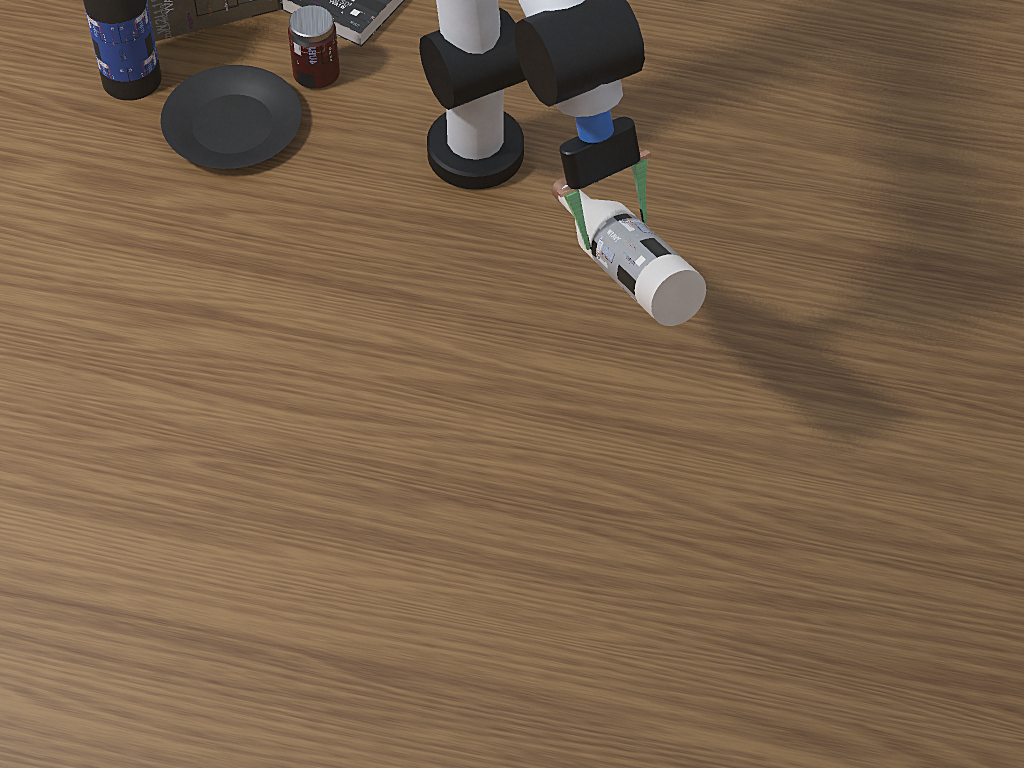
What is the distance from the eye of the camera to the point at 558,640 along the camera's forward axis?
8.069 feet

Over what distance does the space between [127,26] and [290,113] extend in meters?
0.261

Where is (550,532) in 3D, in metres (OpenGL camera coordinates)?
(0.048, -0.187, -2.548)

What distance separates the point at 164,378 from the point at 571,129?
27.82 inches

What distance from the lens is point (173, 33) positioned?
3.046 meters

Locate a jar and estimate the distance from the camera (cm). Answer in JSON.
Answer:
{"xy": [313, 47], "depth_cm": 291.4}

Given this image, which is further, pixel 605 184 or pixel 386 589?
pixel 605 184

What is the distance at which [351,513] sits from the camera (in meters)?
2.563

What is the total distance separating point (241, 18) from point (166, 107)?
0.723 feet

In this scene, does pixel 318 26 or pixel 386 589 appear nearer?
pixel 386 589

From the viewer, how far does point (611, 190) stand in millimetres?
2878

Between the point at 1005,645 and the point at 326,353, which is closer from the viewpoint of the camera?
the point at 1005,645

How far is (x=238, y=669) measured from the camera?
2.435 m

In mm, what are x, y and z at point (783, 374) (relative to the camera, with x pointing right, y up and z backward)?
(361, 13, -2692)

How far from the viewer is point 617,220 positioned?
249.8 centimetres

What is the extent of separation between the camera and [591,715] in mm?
2401

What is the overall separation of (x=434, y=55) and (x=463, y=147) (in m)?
0.171

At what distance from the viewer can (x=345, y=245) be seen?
110.93 inches
